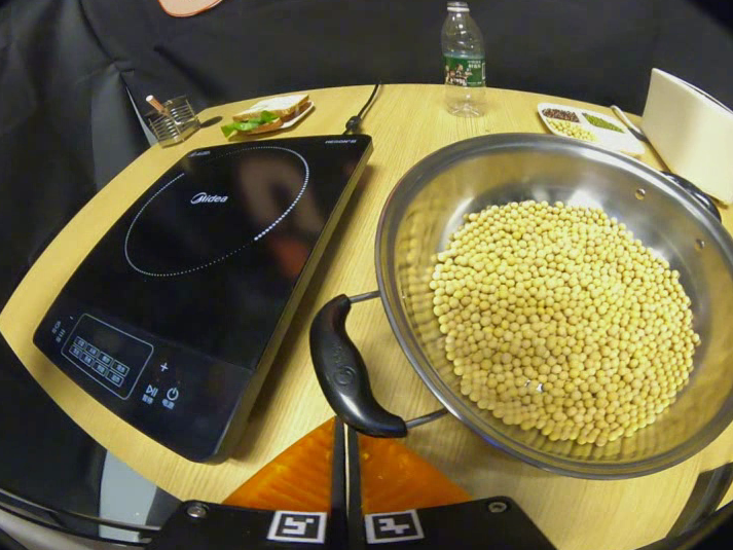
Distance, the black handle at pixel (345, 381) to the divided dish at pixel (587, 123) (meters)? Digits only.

0.526

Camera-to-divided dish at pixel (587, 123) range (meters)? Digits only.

0.368

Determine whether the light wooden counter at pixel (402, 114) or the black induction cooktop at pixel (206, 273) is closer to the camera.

black induction cooktop

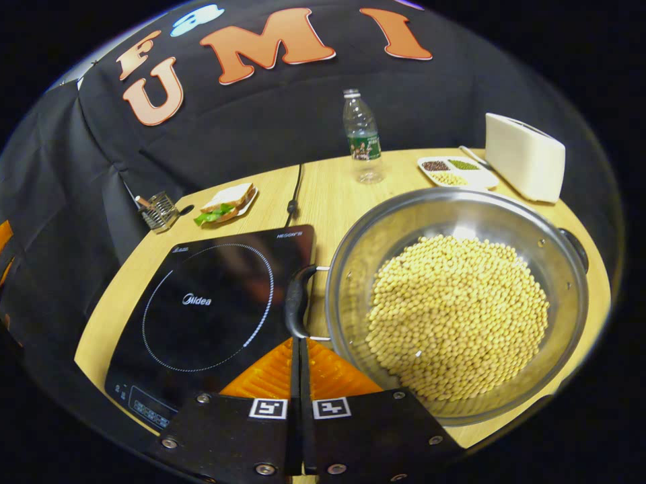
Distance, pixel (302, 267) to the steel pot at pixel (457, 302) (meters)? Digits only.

0.171

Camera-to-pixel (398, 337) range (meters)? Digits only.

0.175

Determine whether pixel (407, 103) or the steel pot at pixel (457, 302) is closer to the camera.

steel pot at pixel (457, 302)

